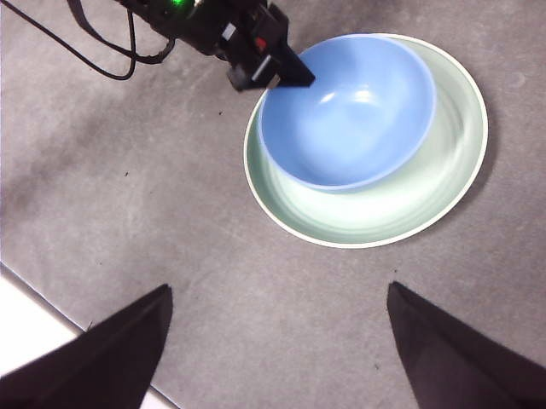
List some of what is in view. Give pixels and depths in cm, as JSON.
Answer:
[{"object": "bowl", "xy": [350, 119], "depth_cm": 35.7}]

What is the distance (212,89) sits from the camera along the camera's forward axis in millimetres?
423

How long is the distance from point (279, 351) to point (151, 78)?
34.2cm

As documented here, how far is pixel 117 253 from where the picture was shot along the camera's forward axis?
0.390m

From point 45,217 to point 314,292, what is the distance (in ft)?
1.058

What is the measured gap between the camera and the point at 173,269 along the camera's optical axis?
0.364 metres

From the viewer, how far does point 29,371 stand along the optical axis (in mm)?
75

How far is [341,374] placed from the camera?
288 mm

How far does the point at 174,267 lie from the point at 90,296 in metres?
0.096

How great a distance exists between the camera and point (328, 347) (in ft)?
0.976

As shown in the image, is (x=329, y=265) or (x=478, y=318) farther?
(x=329, y=265)

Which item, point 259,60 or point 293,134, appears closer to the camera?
point 259,60

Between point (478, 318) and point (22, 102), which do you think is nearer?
point (478, 318)

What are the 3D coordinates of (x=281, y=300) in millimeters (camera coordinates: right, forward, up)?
(2, 321, -81)

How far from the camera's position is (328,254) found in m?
0.323

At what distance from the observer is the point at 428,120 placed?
28.8 centimetres

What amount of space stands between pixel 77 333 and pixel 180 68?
0.304 meters

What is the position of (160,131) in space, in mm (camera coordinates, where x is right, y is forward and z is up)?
(-132, 427, 80)
